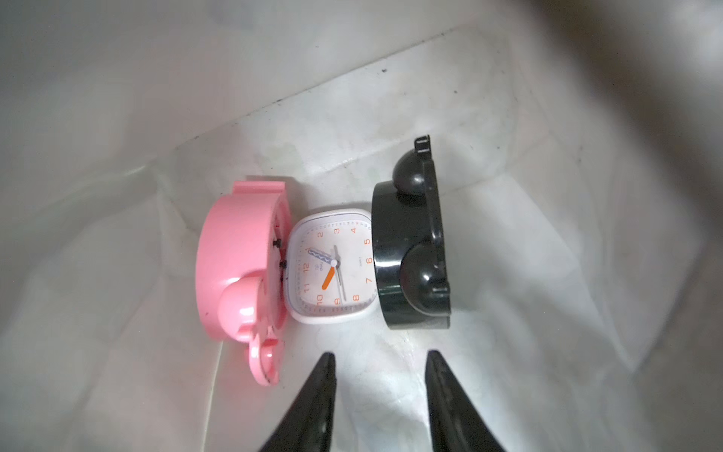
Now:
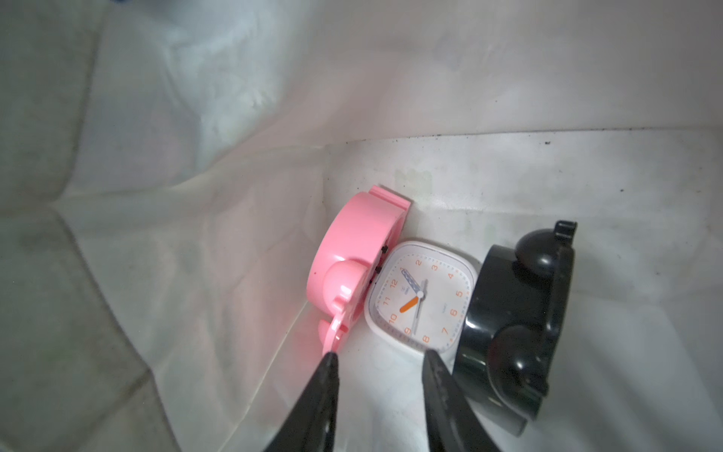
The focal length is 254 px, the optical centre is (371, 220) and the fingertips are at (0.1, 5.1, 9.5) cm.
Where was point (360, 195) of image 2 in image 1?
[223, 200]
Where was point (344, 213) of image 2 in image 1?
[209, 230]
